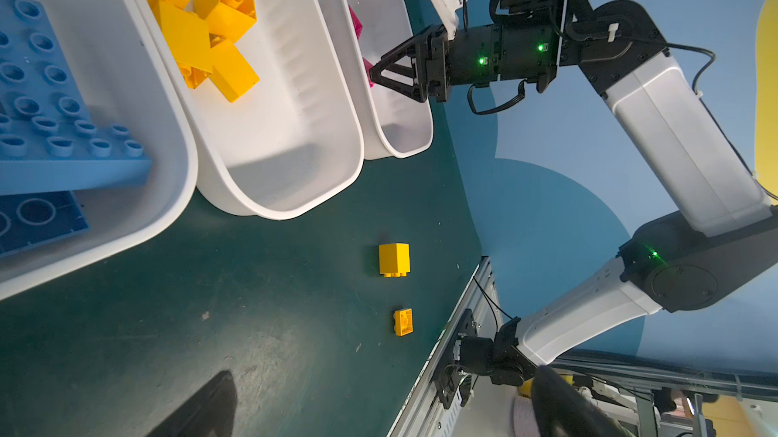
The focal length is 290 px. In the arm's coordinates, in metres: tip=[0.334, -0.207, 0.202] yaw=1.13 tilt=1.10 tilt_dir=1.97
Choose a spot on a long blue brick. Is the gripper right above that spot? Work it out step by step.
Long blue brick: at (39, 155)
Going straight down, the gripper lands at: (161, 331)
Gap right in the picture ≈ -0.078 m
Gap up in the picture ≈ 0.085 m
Picture right, in the arm's axes = (cos(yaw), sin(yaw)) = (cos(1.13), sin(1.13)) = (0.427, 0.904)
Picture up, in the arm's axes = (-sin(yaw), cos(yaw)) = (-0.904, 0.427)
Move = gap right · picture right + gap up · picture up = -0.078 · (0.427, 0.904) + 0.085 · (-0.904, 0.427) = (-0.110, -0.034) m
New position = tip + move = (0.334, -0.207) + (-0.110, -0.034) = (0.224, -0.241) m
Distance to move = √((-0.110)² + (-0.034)²) = 0.115 m
Lined up (within 0.02 m)? 0.115 ≥ 0.02, so no
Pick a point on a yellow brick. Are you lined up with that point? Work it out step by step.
Yellow brick: at (394, 253)
Going straight down, the gripper lands at: (161, 331)
Gap right in the picture ≈ 0.250 m
Gap up in the picture ≈ 0.069 m
Picture right, in the arm's axes = (cos(yaw), sin(yaw)) = (cos(1.13), sin(1.13)) = (0.427, 0.904)
Picture up, in the arm's axes = (-sin(yaw), cos(yaw)) = (-0.904, 0.427)
Move = gap right · picture right + gap up · picture up = 0.250 · (0.427, 0.904) + 0.069 · (-0.904, 0.427) = (0.044, 0.255) m
New position = tip + move = (0.334, -0.207) + (0.044, 0.255) = (0.378, 0.048) m
Distance to move = √(0.044² + 0.255²) = 0.259 m
Lined up (within 0.02 m)? 0.259 ≥ 0.02, so no
